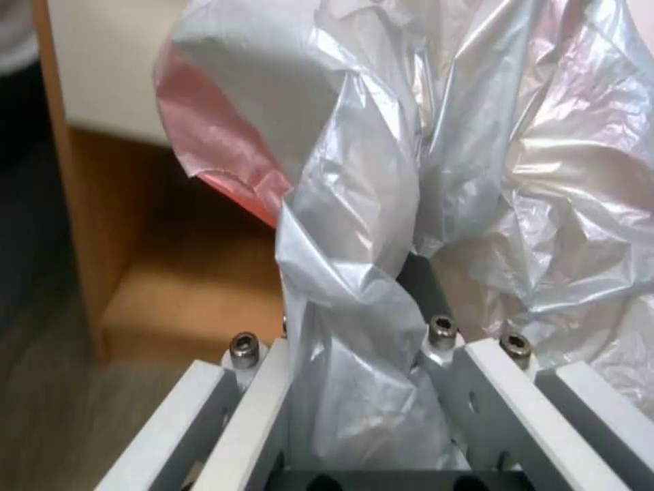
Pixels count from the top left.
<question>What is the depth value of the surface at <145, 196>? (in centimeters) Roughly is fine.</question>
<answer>56 cm</answer>
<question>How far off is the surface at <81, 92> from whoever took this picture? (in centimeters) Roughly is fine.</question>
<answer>31 cm</answer>
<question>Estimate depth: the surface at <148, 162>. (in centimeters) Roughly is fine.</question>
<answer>55 cm</answer>
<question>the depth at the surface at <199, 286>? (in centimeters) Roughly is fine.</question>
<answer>55 cm</answer>
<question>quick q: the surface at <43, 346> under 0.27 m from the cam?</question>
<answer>no</answer>
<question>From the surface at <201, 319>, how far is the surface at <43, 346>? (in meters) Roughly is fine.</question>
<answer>0.22 m</answer>
